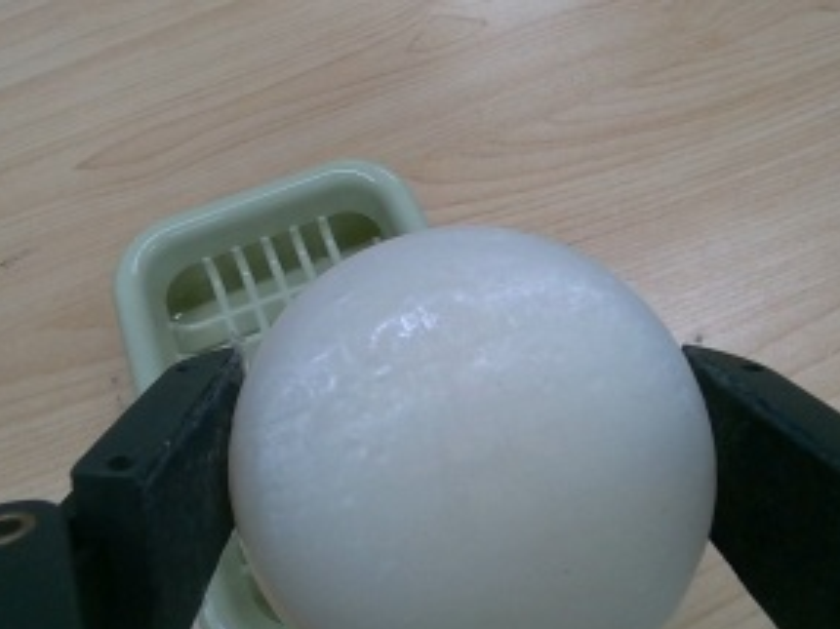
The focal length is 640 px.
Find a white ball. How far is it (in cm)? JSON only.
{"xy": [472, 457], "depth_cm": 7.3}
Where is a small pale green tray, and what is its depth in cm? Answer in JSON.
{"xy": [218, 267], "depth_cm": 18.3}
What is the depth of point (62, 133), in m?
0.224
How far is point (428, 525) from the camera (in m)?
0.073
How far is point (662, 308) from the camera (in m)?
0.195
